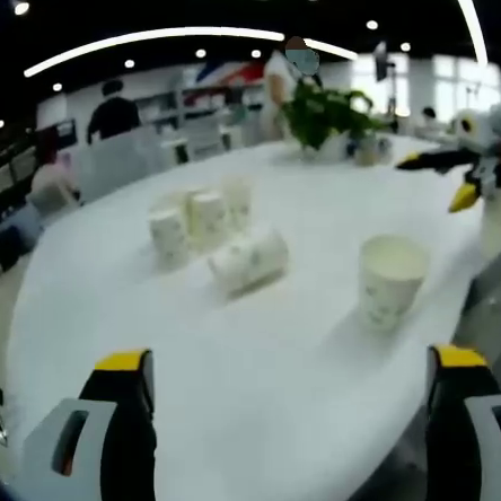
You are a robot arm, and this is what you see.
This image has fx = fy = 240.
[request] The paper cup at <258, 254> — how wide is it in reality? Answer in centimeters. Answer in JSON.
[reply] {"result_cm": 5.9}
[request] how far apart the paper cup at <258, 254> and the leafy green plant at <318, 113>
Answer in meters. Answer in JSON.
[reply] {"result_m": 0.601}
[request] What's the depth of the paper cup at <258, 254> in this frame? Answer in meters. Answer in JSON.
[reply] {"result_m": 0.280}
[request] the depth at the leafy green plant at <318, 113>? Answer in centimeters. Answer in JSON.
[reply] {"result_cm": 66.9}
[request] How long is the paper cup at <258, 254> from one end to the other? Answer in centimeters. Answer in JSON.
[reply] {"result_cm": 9.2}
